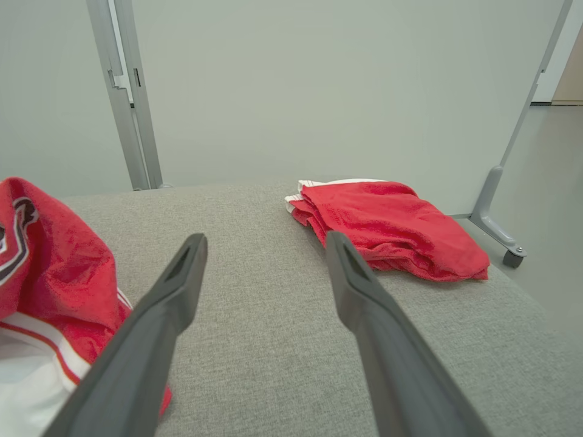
z offset pixel x=441, y=180 from pixel x=287, y=250 (mm) = 633
closest to lens, pixel x=311, y=400 or pixel x=170, y=25 = pixel x=311, y=400
the metal post at x=121, y=94 z distance from camera (mm) = 586
distance between the metal post at x=121, y=94 and pixel x=170, y=25 (mm) = 172
pixel x=102, y=230 or pixel x=467, y=72 farther away = pixel x=467, y=72
lens-to-pixel x=153, y=346 distance (mm) = 65
dist pixel x=311, y=400 to pixel x=102, y=230 (mm) = 275
